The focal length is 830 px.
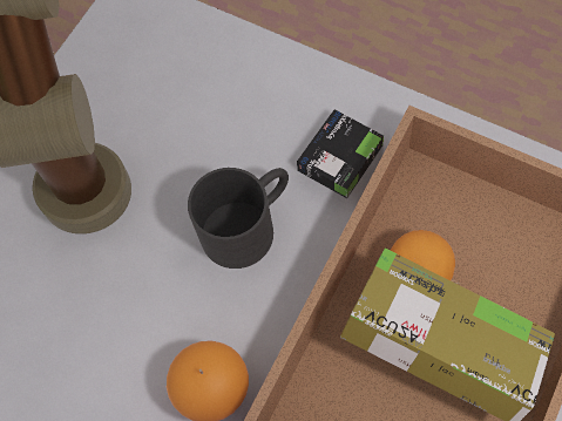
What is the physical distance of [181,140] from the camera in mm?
973

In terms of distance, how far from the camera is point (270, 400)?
78.7 cm

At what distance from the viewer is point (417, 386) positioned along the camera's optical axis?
0.83 m

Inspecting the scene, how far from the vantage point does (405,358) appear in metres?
0.75

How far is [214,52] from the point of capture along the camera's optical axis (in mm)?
1020

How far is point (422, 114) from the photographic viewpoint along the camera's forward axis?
2.892 feet

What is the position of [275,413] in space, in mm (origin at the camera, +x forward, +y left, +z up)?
(833, 6, -204)

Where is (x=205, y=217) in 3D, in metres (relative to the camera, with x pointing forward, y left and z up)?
(0.918, 0.081, -0.008)

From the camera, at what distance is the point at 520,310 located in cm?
85.9

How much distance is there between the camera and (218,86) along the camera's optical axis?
100.0 centimetres

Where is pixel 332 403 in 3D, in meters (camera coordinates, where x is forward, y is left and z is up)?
(0.833, -0.052, -0.196)

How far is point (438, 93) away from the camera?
1982mm
